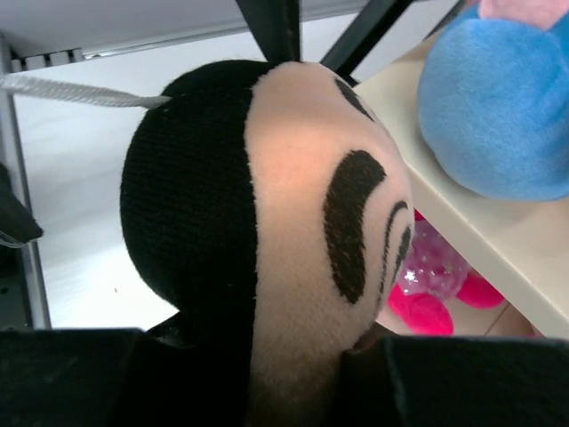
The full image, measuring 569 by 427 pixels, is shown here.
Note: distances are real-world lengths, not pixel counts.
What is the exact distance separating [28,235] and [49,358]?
0.257 ft

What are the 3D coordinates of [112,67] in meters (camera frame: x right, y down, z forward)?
(-0.227, -0.197, 0.455)

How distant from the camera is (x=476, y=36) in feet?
0.435

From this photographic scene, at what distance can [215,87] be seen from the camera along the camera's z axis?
8.1cm

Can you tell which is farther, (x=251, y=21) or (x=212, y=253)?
(x=251, y=21)

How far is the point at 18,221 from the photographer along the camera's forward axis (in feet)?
0.299

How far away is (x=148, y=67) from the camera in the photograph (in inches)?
18.22

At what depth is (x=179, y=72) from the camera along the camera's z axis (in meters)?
0.466

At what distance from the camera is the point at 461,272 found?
1.061ft

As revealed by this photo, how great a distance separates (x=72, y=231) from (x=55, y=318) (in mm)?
90

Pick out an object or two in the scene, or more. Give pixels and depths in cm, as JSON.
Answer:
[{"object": "boy doll", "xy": [267, 223], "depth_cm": 5.8}]

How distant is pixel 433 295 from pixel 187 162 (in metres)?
0.301

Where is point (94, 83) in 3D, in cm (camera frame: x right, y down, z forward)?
(-24.4, -17.1, 44.3)

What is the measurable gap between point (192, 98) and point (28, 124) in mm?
444

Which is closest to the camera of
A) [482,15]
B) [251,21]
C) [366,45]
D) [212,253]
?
[212,253]

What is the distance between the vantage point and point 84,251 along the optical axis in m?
0.368

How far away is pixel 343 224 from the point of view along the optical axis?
0.199ft

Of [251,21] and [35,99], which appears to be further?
[35,99]
